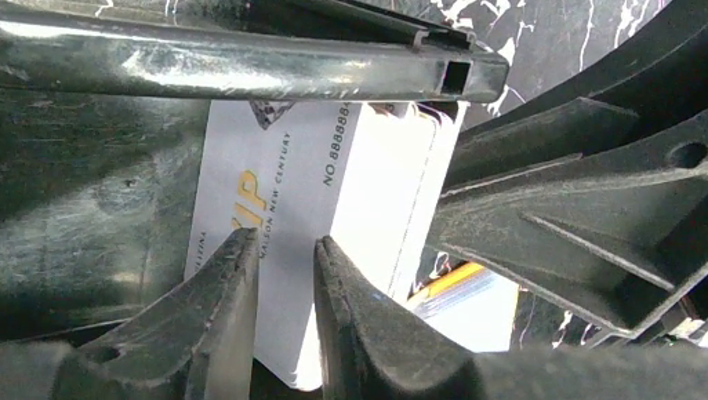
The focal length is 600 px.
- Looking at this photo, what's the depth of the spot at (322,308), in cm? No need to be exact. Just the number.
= 13
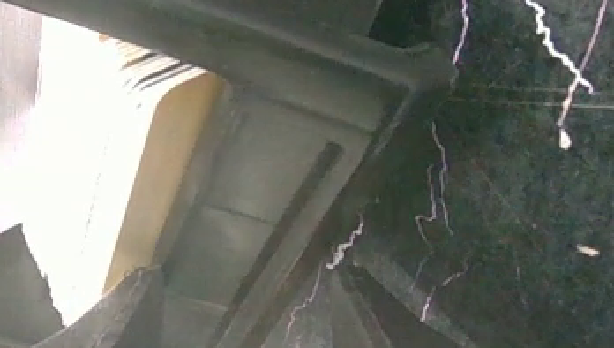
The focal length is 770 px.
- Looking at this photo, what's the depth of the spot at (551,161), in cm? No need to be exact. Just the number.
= 12
